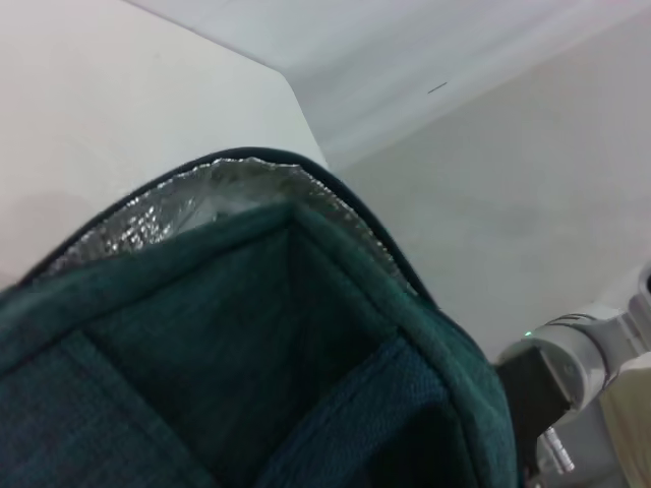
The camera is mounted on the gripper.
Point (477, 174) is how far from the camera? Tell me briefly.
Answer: 1.49 m.
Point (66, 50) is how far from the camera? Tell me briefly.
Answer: 0.41 m.
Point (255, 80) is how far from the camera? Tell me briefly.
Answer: 0.73 m.
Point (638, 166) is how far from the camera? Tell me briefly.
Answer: 1.45 m.
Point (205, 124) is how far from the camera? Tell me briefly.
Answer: 0.55 m.
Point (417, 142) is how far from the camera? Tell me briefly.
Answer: 1.48 m.
